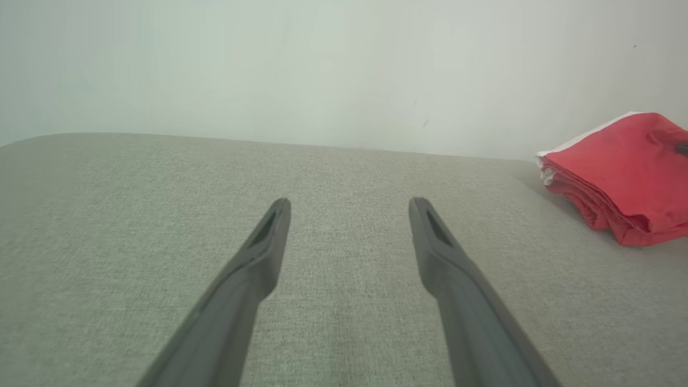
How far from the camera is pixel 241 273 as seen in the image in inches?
2.95

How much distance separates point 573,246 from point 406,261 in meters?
0.180

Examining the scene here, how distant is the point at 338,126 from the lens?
1.895 ft

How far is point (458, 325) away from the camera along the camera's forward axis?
0.218 ft

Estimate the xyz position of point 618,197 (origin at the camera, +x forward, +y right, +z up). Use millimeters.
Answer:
(283, 279, -4)

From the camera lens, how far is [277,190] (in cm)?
28.6

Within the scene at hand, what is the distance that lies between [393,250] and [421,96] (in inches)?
16.53

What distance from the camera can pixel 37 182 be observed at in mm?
261

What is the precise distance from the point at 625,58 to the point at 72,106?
106.0 cm

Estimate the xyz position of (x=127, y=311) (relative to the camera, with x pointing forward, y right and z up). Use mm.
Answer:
(168, -128, -70)

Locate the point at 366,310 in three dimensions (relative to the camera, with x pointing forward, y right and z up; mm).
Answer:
(188, 15, -76)

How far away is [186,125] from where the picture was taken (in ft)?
1.762

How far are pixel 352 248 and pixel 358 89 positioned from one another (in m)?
0.395

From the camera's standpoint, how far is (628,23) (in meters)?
0.529

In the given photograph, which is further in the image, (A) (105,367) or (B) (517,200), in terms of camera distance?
(B) (517,200)

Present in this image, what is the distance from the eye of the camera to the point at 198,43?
0.474m

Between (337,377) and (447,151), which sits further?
(447,151)

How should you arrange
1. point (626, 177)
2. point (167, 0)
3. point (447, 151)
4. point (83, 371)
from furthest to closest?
point (447, 151) → point (167, 0) → point (626, 177) → point (83, 371)

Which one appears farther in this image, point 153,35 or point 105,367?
point 153,35

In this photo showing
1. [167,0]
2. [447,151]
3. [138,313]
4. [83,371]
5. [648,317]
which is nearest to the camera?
[83,371]

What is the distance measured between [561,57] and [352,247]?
61.3 cm

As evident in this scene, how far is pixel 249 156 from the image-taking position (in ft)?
1.150

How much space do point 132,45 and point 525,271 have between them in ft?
2.033
